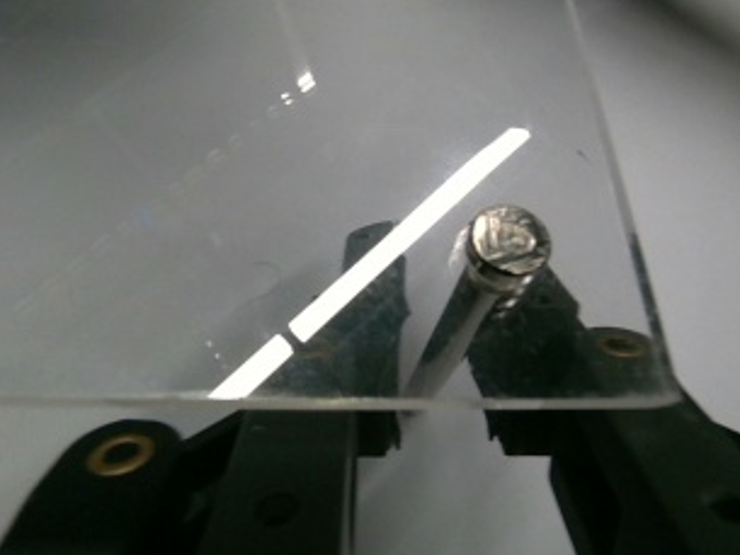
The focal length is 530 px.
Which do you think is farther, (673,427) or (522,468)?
(522,468)

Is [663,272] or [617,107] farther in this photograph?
[617,107]

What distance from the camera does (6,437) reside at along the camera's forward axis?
93 mm

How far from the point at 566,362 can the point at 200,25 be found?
5.21 inches

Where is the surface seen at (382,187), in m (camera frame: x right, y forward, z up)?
(0.003, 0.123, 0.021)

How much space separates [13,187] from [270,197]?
0.053 metres

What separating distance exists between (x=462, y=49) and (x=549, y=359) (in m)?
0.129

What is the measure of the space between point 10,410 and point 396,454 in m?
0.070

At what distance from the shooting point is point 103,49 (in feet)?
0.439

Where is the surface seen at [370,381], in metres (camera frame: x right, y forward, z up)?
(0.000, 0.070, -0.014)

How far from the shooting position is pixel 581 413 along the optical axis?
66 millimetres

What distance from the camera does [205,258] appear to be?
0.106 metres

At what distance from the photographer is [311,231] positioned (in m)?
0.115

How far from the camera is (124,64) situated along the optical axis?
133 millimetres

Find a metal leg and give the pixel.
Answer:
[459,330]

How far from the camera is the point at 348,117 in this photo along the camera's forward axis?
0.143m

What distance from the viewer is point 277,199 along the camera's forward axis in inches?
4.96

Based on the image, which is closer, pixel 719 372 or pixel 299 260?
pixel 299 260
